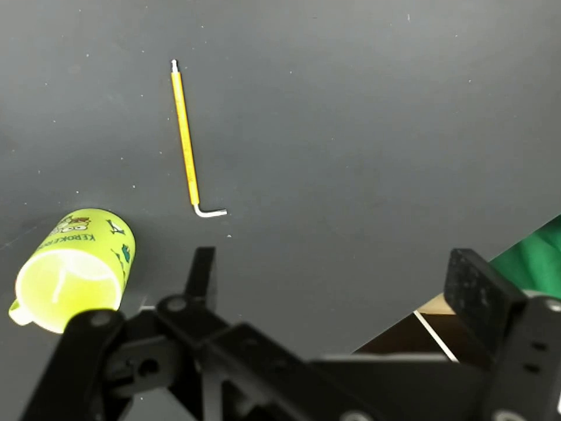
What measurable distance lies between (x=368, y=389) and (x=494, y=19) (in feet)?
1.469

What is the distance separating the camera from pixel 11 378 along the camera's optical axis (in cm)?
48.9

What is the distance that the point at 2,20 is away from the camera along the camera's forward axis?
1.169ft

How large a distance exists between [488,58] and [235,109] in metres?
0.257

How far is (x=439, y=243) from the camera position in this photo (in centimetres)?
51.6

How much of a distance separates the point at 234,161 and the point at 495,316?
1.093ft

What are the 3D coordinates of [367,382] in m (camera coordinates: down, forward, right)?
(0.036, 0.090, 0.018)

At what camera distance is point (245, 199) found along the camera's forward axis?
1.491ft

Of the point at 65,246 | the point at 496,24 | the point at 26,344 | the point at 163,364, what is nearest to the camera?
the point at 163,364

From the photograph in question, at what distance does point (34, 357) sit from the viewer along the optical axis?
1.590 feet

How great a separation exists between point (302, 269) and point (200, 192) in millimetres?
150

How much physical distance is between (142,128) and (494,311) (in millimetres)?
357

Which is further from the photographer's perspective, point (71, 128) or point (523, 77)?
point (523, 77)

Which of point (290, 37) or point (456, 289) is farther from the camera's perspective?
point (290, 37)

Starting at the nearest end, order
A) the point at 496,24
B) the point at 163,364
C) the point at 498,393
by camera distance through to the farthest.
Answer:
the point at 498,393, the point at 163,364, the point at 496,24

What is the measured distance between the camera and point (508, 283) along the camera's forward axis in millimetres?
133

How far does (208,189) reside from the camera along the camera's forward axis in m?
0.443

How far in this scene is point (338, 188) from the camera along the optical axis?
46.8 cm

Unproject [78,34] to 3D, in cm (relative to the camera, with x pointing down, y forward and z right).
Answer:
(-15.6, 37.1, -17.9)

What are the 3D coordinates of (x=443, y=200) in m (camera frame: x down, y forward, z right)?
(-0.011, 0.495, 0.182)

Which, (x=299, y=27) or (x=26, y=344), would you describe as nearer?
(x=299, y=27)

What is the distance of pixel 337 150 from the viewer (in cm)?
45.1

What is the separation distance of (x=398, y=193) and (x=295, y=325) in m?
0.200
